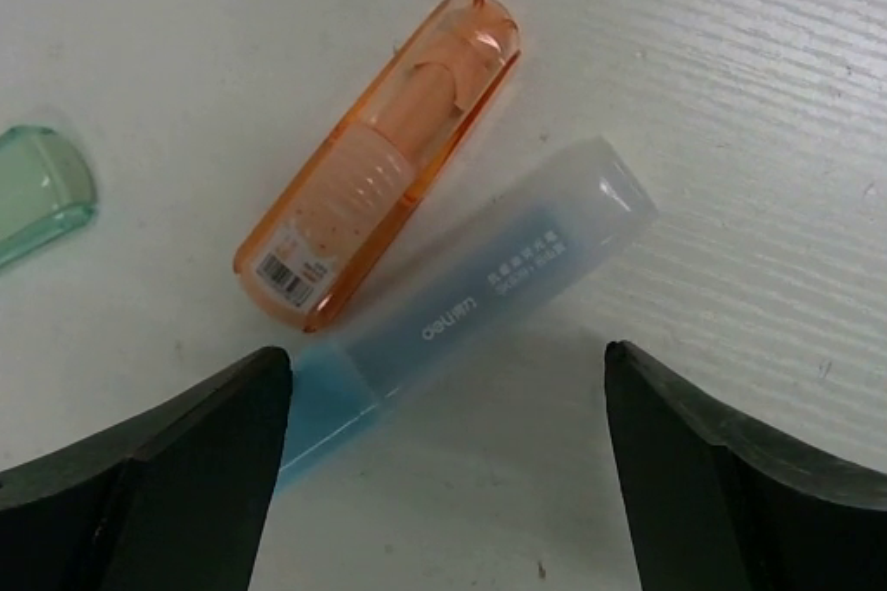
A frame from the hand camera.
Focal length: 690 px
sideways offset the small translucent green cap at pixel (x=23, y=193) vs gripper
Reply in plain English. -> My estimate is 10.1 cm left.
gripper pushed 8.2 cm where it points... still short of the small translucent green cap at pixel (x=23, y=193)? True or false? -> False.
